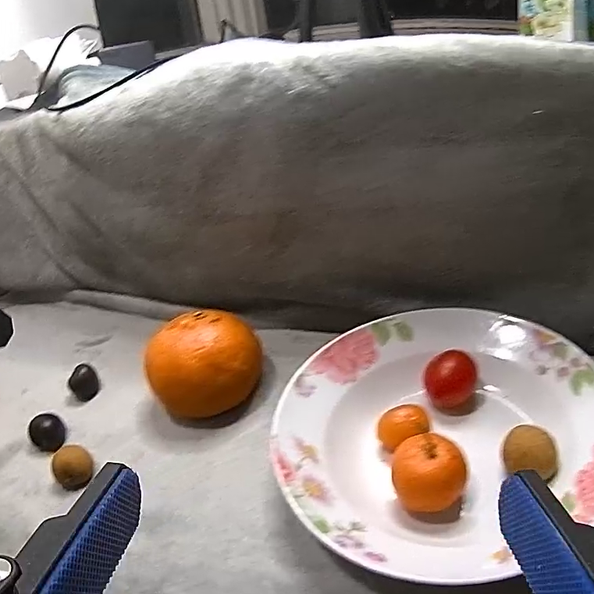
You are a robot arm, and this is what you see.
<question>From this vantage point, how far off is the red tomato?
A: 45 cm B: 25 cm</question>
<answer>B</answer>
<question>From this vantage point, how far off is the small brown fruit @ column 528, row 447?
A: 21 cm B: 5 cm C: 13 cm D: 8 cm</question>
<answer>A</answer>
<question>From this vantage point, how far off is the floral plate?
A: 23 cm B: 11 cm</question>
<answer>A</answer>
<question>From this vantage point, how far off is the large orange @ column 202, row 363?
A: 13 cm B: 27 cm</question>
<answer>B</answer>
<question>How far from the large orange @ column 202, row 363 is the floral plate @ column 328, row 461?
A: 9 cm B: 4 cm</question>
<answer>A</answer>
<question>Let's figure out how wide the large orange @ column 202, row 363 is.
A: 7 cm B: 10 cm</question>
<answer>A</answer>
